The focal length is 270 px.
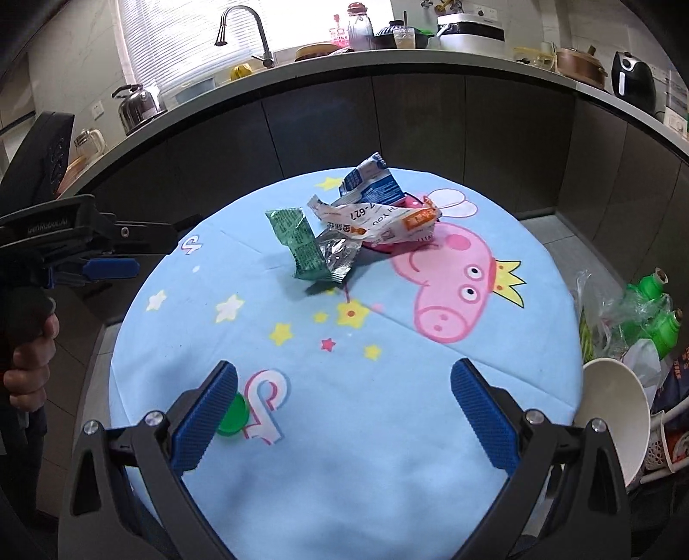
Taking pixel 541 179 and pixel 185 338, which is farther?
pixel 541 179

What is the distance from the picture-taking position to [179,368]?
22.1cm

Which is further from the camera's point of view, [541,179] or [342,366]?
[541,179]

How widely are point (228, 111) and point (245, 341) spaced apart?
0.740m

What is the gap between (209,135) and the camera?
0.649m

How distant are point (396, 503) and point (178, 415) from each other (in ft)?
0.462

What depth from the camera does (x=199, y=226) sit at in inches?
16.13

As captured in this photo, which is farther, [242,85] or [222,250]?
[242,85]

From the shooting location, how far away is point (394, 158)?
83.0 centimetres

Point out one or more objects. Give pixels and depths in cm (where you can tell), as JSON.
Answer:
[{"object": "dark kitchen counter", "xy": [388, 69], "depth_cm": 60.0}, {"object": "blue cartoon cloth", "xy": [388, 431], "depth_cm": 16.1}, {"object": "white paper bowl", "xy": [616, 414]}, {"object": "clear bag", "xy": [646, 315]}, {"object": "green bottle cap", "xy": [235, 416], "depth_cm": 17.9}]

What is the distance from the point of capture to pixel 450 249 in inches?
10.50

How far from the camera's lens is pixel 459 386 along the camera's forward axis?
0.102 m

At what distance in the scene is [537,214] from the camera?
1.113 meters

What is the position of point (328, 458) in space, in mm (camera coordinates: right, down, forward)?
(-12, 118, 154)

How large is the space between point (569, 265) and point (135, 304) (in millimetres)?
1472

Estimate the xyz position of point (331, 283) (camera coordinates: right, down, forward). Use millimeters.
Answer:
(-14, -3, 265)

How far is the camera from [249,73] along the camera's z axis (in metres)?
0.844

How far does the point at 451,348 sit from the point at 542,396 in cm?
8.8
